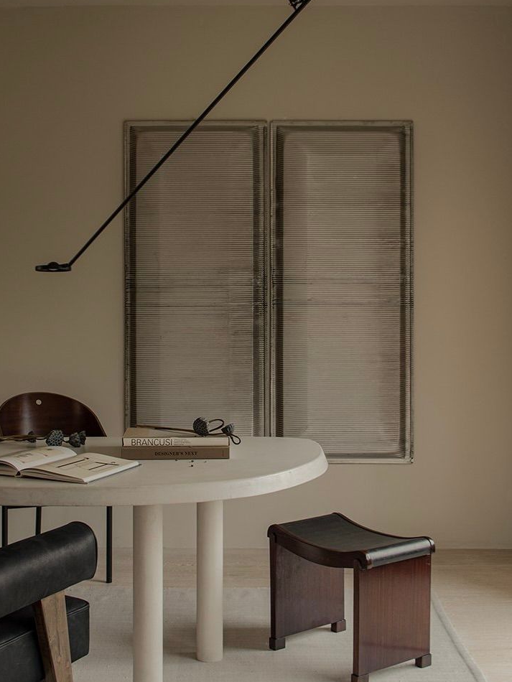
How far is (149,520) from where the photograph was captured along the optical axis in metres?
2.43

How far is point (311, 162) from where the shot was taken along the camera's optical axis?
4.10 metres

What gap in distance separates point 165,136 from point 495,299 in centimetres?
172

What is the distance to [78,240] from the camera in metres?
4.13

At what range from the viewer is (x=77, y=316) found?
4.13 metres

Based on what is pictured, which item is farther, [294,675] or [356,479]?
[356,479]

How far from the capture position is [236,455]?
2.64m

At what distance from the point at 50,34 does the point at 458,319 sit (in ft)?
7.65

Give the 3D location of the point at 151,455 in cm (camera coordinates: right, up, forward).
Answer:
(-30, -33, 255)

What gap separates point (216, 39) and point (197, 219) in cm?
85

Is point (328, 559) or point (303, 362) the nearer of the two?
point (328, 559)

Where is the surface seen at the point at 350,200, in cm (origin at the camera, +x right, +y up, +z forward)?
(44, 65, 411)

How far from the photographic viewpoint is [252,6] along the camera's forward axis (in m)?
4.08

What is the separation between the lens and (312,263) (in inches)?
162

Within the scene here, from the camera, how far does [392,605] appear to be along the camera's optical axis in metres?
2.71

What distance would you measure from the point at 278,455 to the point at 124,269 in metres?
1.77

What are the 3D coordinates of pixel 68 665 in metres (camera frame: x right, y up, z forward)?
(-0.42, -0.73, 2.00)

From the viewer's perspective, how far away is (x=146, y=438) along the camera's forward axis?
2.61 meters

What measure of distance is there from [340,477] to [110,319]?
1302 millimetres

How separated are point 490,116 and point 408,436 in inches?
60.6
